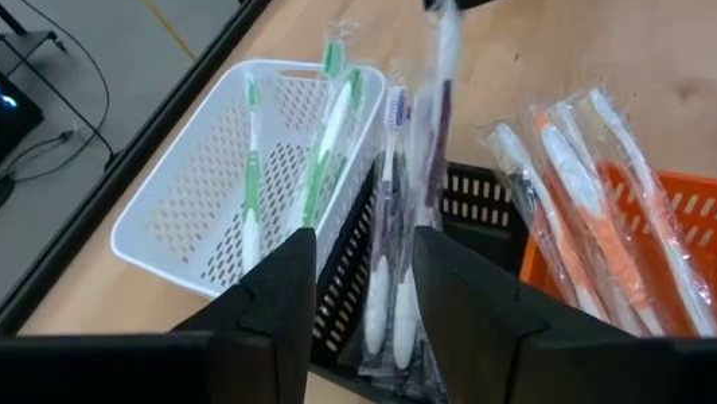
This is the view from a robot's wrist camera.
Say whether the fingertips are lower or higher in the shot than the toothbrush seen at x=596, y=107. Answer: Lower.
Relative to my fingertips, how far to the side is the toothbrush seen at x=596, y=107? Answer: 158 mm to the right.
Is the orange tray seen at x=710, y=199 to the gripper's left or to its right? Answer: Right.
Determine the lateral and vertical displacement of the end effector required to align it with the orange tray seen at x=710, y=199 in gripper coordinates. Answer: 203 mm to the right, 43 mm down.
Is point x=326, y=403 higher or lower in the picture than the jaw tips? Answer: Lower.
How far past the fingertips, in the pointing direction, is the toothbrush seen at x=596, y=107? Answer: Roughly 165 mm.
